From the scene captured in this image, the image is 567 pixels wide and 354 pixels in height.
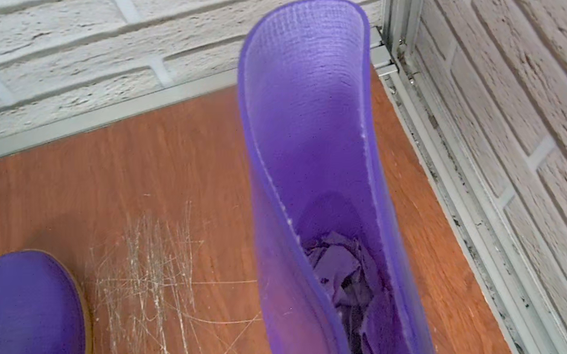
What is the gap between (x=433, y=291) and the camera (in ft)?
1.134

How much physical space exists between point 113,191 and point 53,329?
0.130 m

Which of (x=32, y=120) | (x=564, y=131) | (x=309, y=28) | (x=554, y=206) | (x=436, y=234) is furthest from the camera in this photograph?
(x=32, y=120)

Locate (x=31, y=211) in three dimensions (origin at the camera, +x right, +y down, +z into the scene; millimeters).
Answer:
(-226, 30, 439)

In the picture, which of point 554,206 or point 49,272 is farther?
point 49,272

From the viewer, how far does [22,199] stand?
44.6 centimetres

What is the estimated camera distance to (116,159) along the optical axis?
17.73 inches

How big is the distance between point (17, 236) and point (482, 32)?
45.0 centimetres

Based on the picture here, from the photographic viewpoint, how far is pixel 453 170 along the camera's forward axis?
41.9 cm

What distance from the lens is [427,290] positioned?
34.7cm

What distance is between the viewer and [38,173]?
1.494ft

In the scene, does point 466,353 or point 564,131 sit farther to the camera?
point 466,353

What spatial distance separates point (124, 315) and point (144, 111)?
200mm

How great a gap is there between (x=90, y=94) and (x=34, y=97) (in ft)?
0.153

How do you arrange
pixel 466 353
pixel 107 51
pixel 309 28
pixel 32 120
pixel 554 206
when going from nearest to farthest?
pixel 309 28 → pixel 554 206 → pixel 466 353 → pixel 107 51 → pixel 32 120

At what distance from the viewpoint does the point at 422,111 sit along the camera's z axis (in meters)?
0.450

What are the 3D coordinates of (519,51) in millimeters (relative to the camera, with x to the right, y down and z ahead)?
(180, -90, 280)

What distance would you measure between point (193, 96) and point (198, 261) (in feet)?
0.586

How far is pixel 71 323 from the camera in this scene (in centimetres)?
35.9

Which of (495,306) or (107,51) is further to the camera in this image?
(107,51)

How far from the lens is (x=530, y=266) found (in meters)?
0.353

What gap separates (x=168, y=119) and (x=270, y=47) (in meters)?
0.331

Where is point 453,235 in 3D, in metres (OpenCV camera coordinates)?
(0.163, 0.052, 0.362)
